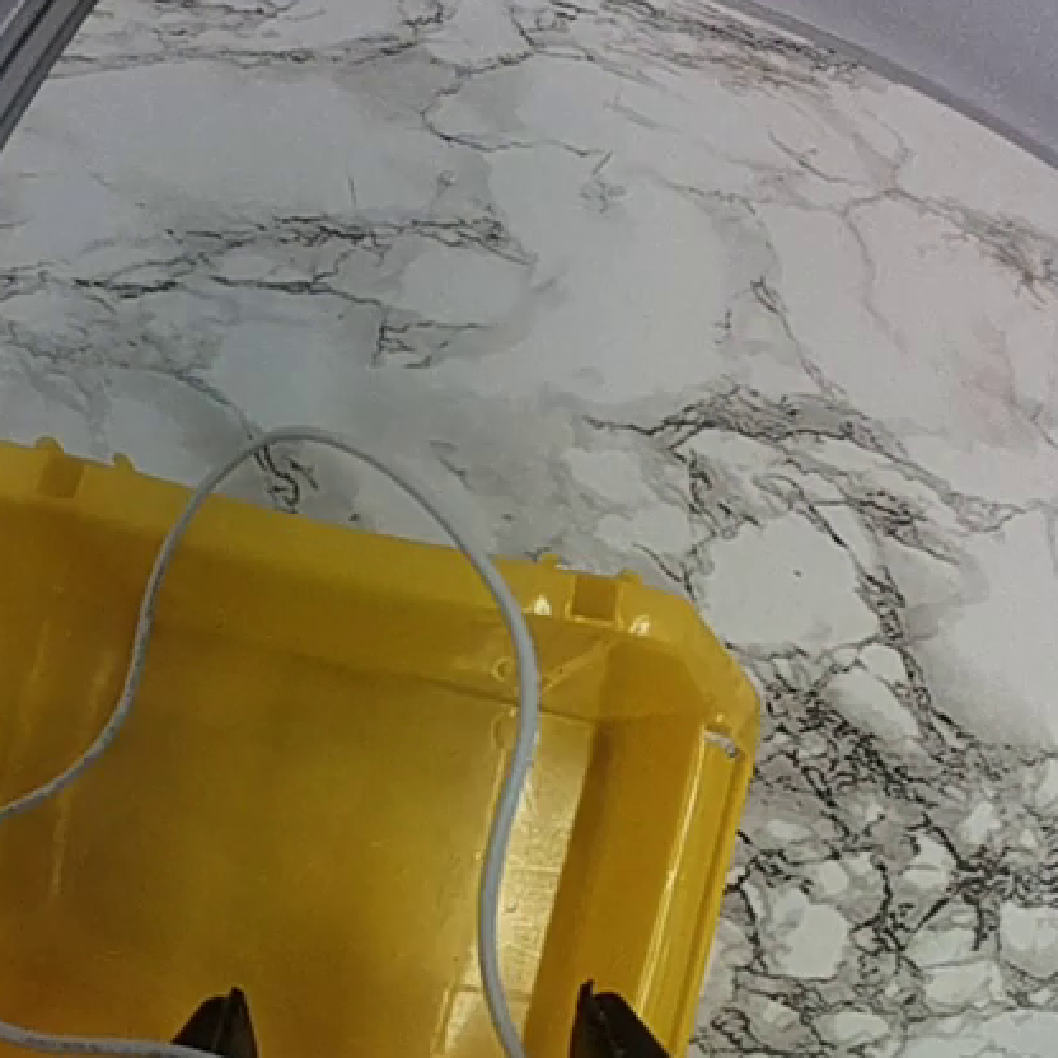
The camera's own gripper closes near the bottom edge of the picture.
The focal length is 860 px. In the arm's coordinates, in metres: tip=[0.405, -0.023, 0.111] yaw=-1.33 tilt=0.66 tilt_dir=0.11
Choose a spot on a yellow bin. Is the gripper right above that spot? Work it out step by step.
Yellow bin: pixel (273, 840)
Spot straight below the gripper: (369, 915)
Gap right in the picture ≈ -0.022 m
Gap up in the picture ≈ 0.018 m
Picture right, in the arm's axes = (cos(yaw), sin(yaw)) = (cos(-1.33), sin(-1.33)) = (0.238, -0.971)
Picture up, in the arm's axes = (-sin(yaw), cos(yaw)) = (0.971, 0.238)
Move = gap right * picture right + gap up * picture up = -0.022 * (0.238, -0.971) + 0.018 * (0.971, 0.238) = (0.012, 0.026) m
Goal = tip + move = (0.405, -0.023) + (0.012, 0.026) = (0.417, 0.003) m
Distance to move = sqrt(0.012^2 + 0.026^2) = 0.029 m
Lined up (within 0.02 m)? 0.029 >= 0.02, so no
